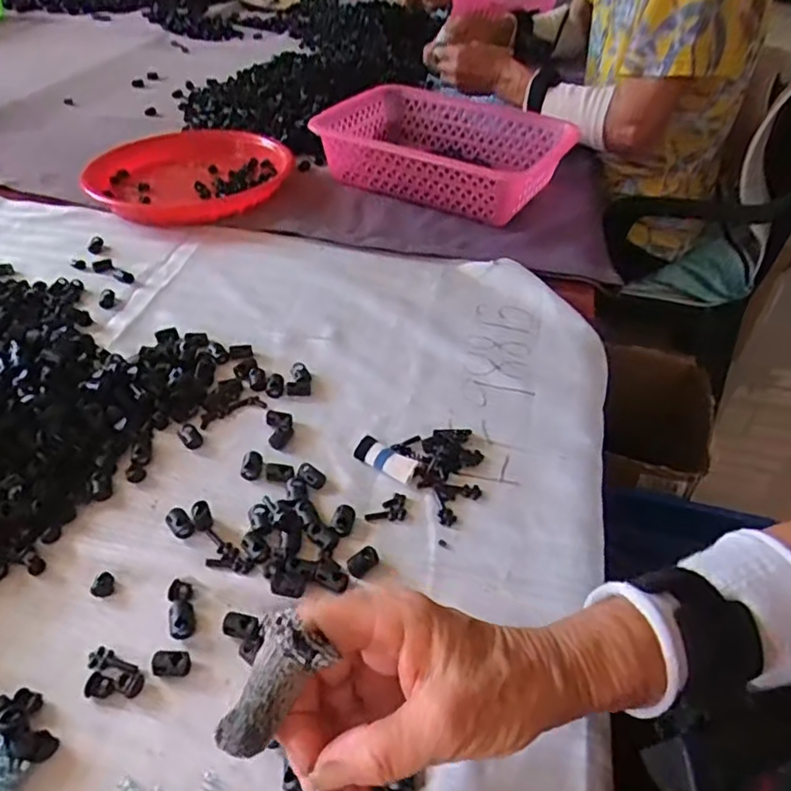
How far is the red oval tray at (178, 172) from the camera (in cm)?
74.0
